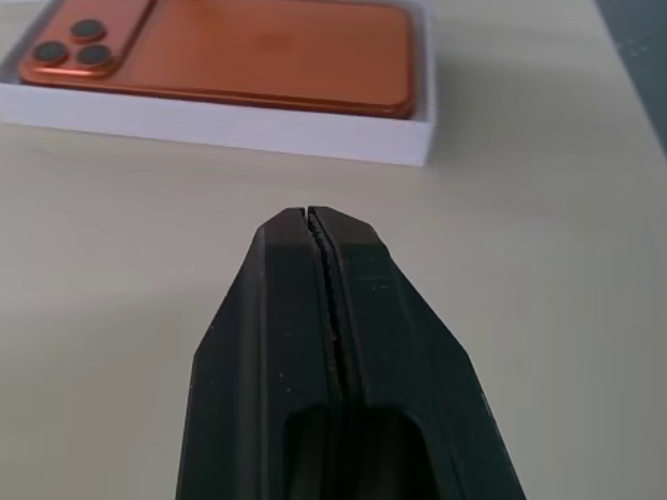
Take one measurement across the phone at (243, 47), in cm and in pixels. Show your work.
Real span ≈ 15.4 cm
Edge pixels: (41, 30), (414, 63)
Apparent span = √((414 - 41)² + (63 - 30)²) = 374 px
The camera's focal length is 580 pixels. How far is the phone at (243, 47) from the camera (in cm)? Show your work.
Distance from the camera = focal length × real span / apparent span = 580 × 15.4 / 374 = 23.9 cm
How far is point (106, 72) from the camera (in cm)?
22.5
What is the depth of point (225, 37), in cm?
24.1
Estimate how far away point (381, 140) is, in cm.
21.0
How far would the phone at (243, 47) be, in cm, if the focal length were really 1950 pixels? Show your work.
Distance from the camera = focal length × real span / apparent span = 1950 × 15.4 / 374 = 80.3 cm
